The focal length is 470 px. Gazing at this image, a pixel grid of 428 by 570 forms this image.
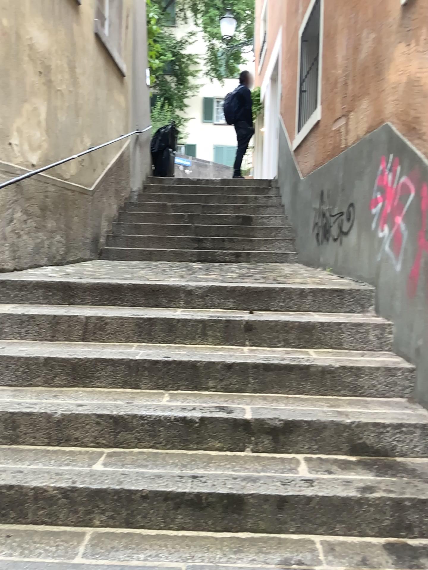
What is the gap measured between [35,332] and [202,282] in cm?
110

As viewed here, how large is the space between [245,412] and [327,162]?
8.70ft

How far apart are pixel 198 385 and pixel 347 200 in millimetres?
1836

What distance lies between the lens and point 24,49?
11.7 ft

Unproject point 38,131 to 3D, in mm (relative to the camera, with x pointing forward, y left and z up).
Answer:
(3822, 1414, 1191)

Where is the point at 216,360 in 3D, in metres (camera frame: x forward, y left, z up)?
(2.37, -0.02, -0.41)

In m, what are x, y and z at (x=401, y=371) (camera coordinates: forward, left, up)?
(2.34, -0.93, -0.46)

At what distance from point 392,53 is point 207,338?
189 centimetres

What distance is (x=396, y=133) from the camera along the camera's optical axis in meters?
2.51

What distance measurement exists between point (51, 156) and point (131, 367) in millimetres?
2531

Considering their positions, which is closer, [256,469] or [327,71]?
[256,469]

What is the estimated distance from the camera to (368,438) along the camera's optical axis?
202 cm

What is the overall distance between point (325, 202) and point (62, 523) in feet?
10.3

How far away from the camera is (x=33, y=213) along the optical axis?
3.75m

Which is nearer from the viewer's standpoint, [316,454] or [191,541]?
[191,541]

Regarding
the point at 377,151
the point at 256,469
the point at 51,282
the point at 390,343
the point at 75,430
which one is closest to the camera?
the point at 256,469

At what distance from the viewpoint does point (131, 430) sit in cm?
203

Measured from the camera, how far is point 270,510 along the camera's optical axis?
173 cm

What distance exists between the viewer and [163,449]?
1.99 meters

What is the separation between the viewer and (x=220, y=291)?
297cm

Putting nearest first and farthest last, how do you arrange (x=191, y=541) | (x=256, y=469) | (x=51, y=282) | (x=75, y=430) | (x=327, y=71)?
(x=191, y=541) < (x=256, y=469) < (x=75, y=430) < (x=51, y=282) < (x=327, y=71)

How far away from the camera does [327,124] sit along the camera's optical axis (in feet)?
13.4

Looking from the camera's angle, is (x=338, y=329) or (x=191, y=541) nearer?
(x=191, y=541)
